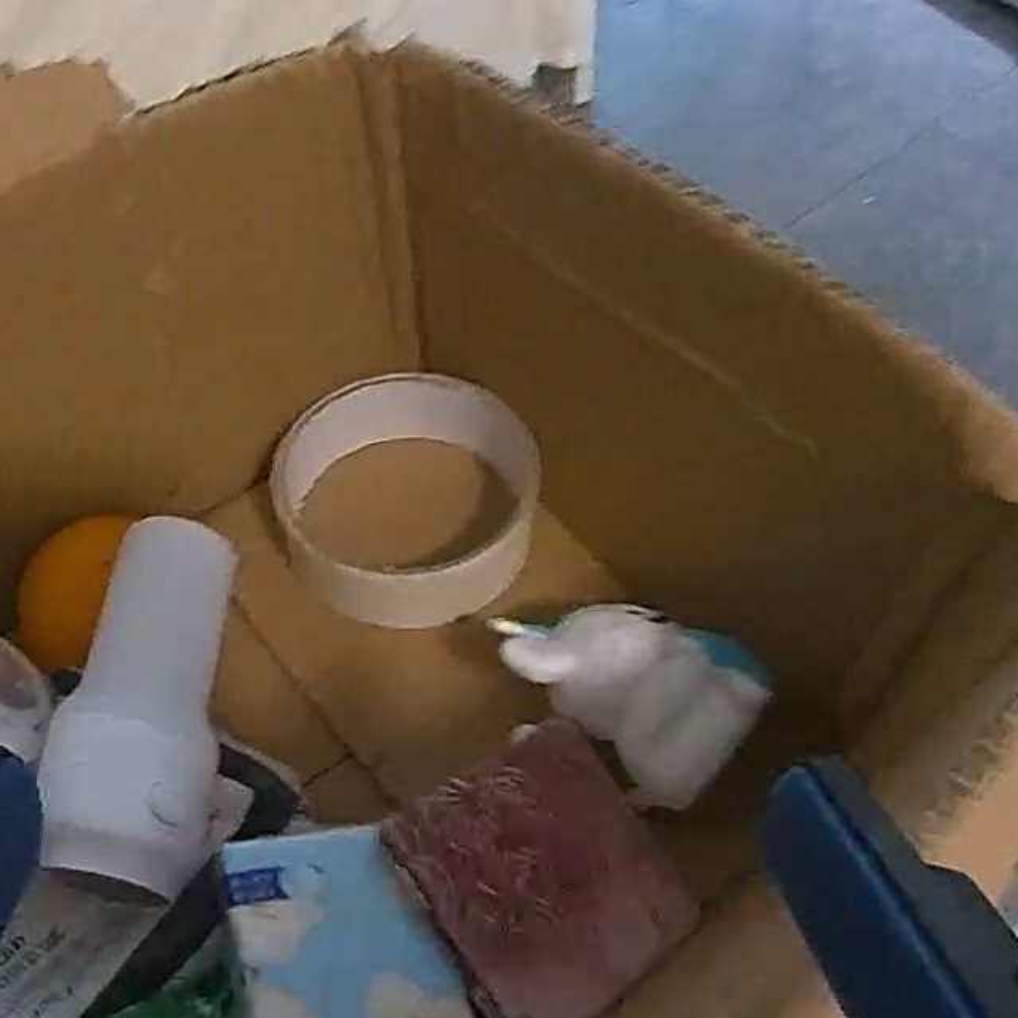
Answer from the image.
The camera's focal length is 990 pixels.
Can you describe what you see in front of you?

I'm looking down into a cardboard box holding a mix of items. There is a pale ring like a roll of tape, a white plush toy, a dark reddish square item, a light blue package, a white tubular object and something round and orange. Parts of my blue gripper show at the lower edges of the view.

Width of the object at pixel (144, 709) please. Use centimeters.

Probably around 3.6 cm.

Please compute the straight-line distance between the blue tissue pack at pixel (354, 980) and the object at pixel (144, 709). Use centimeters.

Just about 7.9 cm.

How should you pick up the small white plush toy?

Gently, by its soft body

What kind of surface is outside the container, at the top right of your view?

A smooth grey-blue floor

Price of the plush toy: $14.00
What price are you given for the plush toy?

The plush toy is priced at $14.00.

